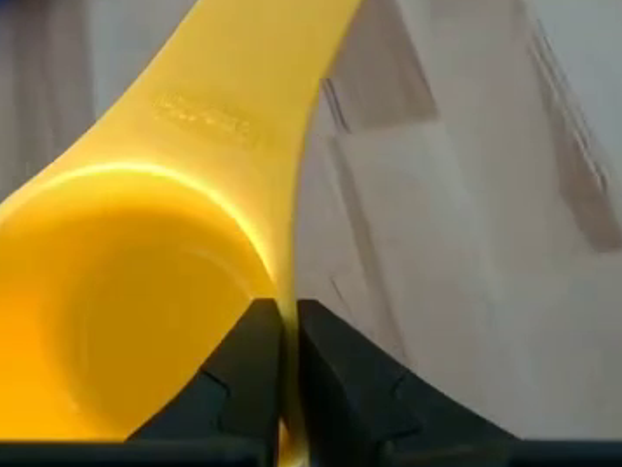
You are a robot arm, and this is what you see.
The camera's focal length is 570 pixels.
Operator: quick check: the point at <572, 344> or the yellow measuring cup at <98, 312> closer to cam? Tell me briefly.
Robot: The yellow measuring cup at <98, 312>.
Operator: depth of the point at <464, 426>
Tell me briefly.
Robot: It's roughly 0.06 metres from the lens.
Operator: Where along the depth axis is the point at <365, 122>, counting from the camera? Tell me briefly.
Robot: I'd say 0.22 metres.
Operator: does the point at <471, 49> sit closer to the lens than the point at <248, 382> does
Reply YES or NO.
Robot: NO.
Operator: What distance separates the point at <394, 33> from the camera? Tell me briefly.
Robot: Depth: 0.24 metres.
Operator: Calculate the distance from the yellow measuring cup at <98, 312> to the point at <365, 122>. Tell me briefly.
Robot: About 0.14 metres apart.
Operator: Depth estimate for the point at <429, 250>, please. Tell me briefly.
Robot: Depth: 0.20 metres.
